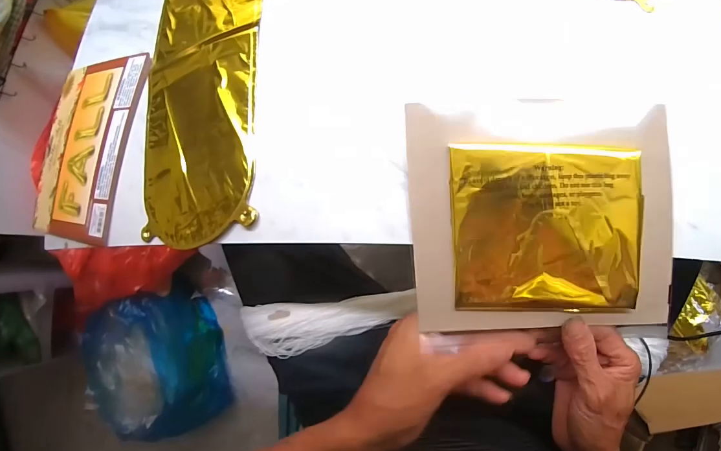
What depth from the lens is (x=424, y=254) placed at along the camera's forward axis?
274 mm

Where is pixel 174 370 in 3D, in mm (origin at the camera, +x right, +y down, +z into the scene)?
(-415, 296, 763)

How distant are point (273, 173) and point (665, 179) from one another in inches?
11.53

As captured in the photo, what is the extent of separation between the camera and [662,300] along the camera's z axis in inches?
8.87

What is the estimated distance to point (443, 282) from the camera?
27.1 cm

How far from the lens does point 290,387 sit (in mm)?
486

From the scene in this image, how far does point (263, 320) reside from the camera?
454mm

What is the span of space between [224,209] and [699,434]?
0.962 metres

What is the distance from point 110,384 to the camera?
0.810m

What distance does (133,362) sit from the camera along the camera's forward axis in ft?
2.556

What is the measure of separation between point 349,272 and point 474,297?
0.249m

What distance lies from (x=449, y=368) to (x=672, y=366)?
2.763 ft

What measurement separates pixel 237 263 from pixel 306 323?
12.4 centimetres

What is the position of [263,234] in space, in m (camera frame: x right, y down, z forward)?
(-0.075, 0.005, 0.303)

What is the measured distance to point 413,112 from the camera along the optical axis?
10.60 inches

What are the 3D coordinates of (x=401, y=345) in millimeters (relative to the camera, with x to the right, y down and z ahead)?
(29, 86, 278)

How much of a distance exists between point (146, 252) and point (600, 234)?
0.828m

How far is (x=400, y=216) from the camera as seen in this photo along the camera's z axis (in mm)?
278
